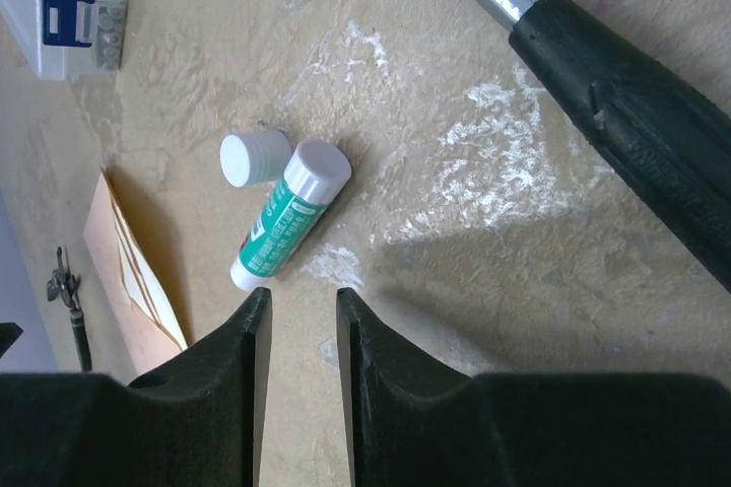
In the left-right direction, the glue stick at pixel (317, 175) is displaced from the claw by 0.5 cm to the right.
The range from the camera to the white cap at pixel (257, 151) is 16.0 cm.
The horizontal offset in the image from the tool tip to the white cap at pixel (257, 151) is 1.7 cm to the left.
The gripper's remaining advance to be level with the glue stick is 2.9 cm.
